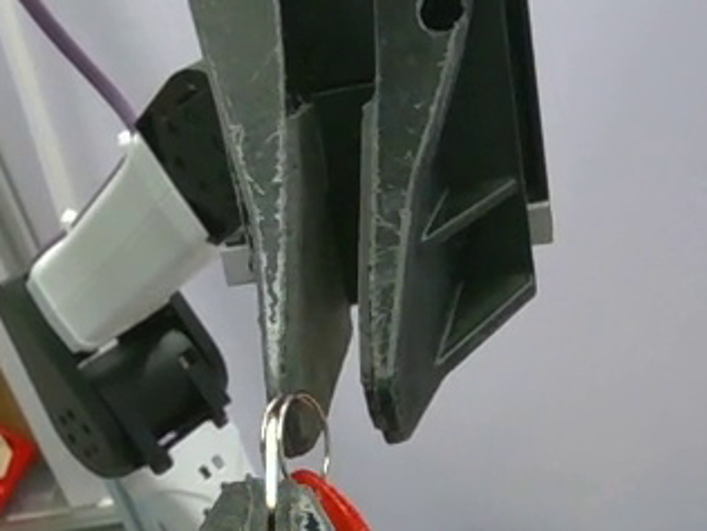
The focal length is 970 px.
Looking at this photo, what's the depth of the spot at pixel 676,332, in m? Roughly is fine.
0.78
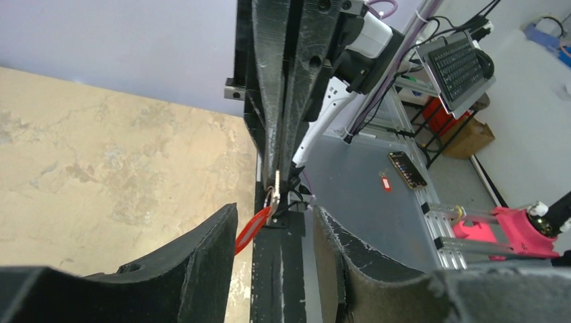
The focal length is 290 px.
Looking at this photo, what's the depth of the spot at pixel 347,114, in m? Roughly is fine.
0.92
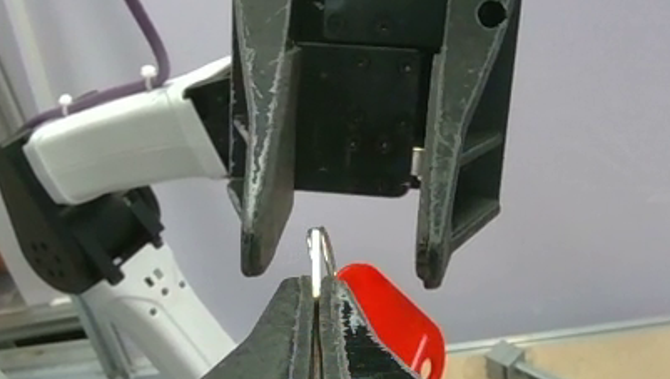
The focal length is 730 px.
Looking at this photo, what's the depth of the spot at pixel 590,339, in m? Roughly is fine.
0.83
